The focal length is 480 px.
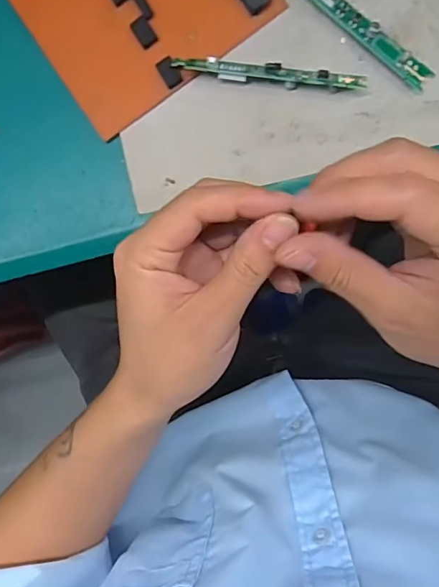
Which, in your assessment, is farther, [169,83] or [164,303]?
[169,83]

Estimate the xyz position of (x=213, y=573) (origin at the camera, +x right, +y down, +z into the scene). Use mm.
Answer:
(-4, 162, 266)

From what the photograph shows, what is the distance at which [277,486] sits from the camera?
33.6 cm

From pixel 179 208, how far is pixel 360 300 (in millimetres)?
93

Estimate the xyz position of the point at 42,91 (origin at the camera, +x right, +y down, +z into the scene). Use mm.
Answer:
(-108, -122, 299)

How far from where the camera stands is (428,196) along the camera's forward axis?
0.617 feet

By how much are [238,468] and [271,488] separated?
1.21 inches

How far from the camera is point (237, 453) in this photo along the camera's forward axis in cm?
36.8

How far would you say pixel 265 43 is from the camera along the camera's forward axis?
0.289 meters

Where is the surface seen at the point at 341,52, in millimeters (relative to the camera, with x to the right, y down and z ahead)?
(70, -138, 286)

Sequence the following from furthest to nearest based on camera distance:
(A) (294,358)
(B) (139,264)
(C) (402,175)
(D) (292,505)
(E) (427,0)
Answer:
(A) (294,358) → (D) (292,505) → (E) (427,0) → (B) (139,264) → (C) (402,175)

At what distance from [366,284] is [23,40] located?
0.819 feet

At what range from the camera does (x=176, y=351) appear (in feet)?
0.756

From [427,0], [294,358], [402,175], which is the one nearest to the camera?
[402,175]

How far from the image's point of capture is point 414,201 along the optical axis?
7.46 inches

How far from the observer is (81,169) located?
30.3 cm

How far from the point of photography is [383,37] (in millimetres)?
279

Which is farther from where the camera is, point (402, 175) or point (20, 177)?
point (20, 177)

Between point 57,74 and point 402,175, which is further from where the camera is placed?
point 57,74

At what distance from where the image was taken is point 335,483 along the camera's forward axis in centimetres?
33.0

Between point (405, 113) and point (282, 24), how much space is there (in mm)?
87

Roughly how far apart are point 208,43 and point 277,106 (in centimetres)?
5.5

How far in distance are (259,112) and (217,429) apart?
25.6 centimetres
